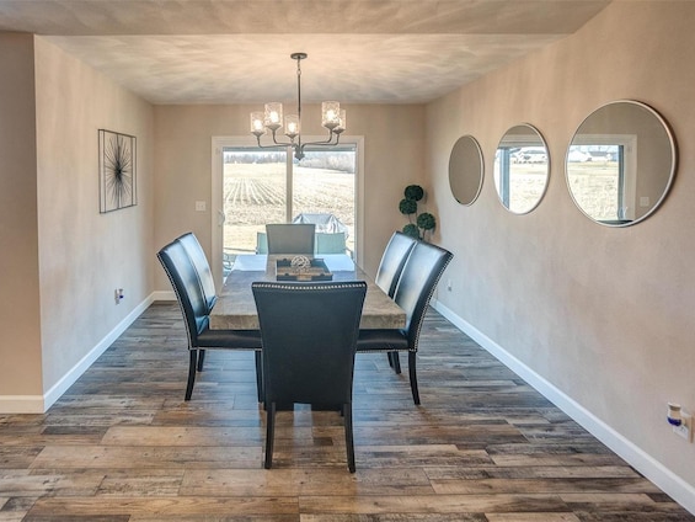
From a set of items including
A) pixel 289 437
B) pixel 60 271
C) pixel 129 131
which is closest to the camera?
pixel 289 437

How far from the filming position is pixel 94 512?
95.5 inches

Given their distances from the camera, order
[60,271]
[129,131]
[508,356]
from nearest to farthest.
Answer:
[60,271] < [508,356] < [129,131]

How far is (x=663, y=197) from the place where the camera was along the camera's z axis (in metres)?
2.64

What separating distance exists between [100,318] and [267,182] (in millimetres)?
2696

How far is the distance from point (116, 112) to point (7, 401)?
266 cm

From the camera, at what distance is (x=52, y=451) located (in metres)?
2.97

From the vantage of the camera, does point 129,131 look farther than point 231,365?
Yes

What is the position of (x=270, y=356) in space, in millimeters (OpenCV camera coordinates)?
(-358, 440, 2718)

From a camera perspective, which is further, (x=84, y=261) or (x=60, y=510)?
(x=84, y=261)

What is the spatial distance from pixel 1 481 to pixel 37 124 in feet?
6.33

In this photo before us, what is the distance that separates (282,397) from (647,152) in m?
2.04

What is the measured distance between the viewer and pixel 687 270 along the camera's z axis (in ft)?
8.27

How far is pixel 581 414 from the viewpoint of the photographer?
11.1ft

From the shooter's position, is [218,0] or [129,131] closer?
[218,0]

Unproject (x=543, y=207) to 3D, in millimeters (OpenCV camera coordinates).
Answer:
(1269, -348, 3879)

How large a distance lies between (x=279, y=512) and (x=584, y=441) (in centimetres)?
171

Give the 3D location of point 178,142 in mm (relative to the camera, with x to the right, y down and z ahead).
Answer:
(-1874, -1319, 6520)

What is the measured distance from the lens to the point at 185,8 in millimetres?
2794

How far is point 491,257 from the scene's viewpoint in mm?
4844

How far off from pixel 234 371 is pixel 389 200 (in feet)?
10.5

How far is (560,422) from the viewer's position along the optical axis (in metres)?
3.42

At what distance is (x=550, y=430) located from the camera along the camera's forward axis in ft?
10.9
